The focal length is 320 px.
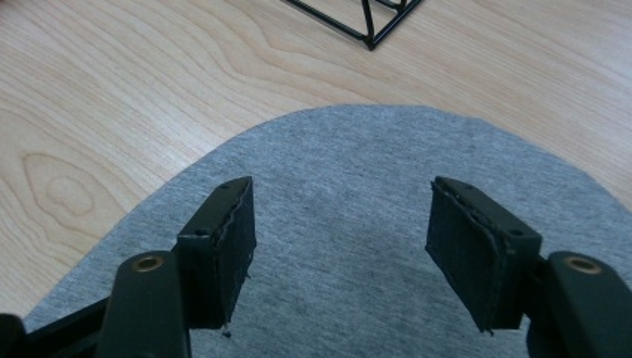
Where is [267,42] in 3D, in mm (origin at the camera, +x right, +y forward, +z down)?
(-26, 179, -76)

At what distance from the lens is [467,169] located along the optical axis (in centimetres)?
14.2

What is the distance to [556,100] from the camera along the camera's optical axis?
0.542 feet

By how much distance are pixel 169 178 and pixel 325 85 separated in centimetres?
8.8

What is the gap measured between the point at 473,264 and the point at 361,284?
0.05 m

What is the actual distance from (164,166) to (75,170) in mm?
39

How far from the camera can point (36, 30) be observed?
17.9 centimetres

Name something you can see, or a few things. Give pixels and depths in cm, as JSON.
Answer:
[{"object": "grey beanie", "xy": [351, 209], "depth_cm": 13.2}]

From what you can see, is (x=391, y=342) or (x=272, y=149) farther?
(x=272, y=149)

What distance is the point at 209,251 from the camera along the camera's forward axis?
0.216 feet

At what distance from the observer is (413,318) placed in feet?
0.38

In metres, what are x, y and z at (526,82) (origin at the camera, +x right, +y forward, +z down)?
(0.112, 0.170, -0.051)

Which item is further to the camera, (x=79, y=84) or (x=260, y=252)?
(x=79, y=84)

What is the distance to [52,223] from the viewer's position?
5.20 inches

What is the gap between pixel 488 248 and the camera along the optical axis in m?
0.07

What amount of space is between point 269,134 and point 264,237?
0.05 m

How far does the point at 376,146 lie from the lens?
5.70 inches

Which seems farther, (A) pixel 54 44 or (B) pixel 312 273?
(A) pixel 54 44
